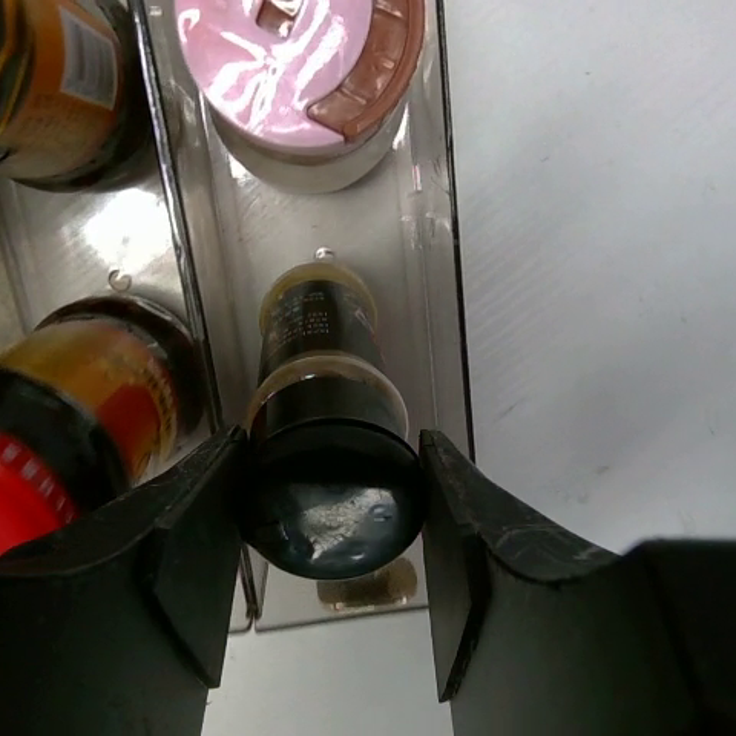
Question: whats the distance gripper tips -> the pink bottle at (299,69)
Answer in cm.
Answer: 8.3 cm

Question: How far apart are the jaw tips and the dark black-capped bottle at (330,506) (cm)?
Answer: 3.3 cm

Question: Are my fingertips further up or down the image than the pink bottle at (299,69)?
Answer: down

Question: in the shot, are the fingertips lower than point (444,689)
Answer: no

